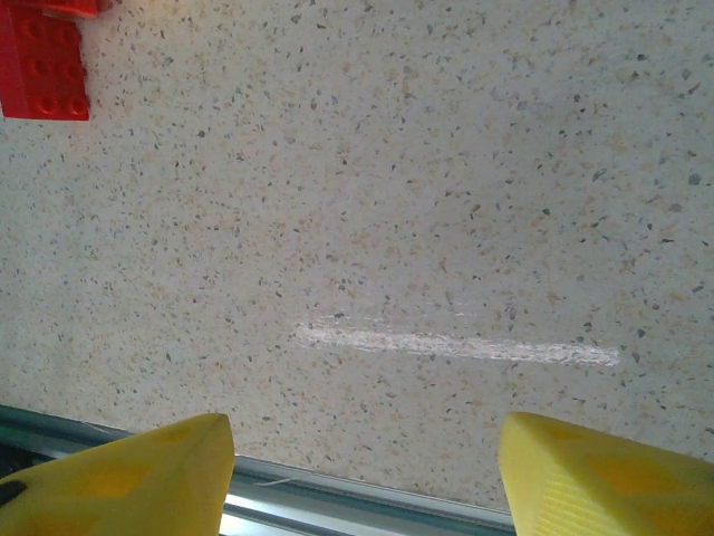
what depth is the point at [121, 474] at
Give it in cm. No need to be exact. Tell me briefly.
Along the camera's viewing axis, the point at [121, 474] is 7 cm out.
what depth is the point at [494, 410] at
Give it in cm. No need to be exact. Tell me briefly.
Along the camera's viewing axis, the point at [494, 410] is 20 cm out.
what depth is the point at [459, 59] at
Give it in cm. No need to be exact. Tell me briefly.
Along the camera's viewing axis, the point at [459, 59] is 16 cm out.
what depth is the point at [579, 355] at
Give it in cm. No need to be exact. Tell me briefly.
Along the camera's viewing axis, the point at [579, 355] is 18 cm out.
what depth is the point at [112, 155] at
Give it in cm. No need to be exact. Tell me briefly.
Along the camera's viewing axis, the point at [112, 155] is 24 cm out.
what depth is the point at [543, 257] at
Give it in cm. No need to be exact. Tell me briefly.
Along the camera's viewing axis, the point at [543, 257] is 17 cm out.
